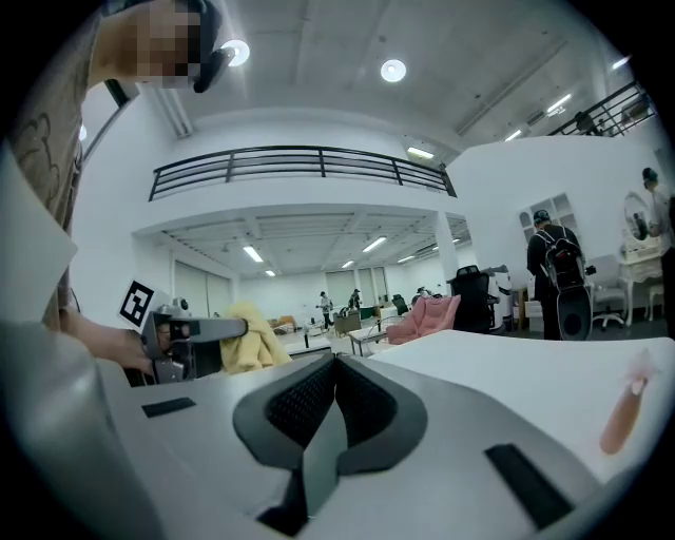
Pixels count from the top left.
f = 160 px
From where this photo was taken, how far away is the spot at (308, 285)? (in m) ~7.12 m
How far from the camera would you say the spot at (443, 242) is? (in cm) ~271 cm
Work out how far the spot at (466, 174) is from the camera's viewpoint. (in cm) ~264 cm
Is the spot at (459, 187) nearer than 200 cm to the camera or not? No
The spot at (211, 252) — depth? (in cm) ~374 cm
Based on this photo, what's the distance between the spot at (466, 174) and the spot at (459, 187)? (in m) ~0.34 m
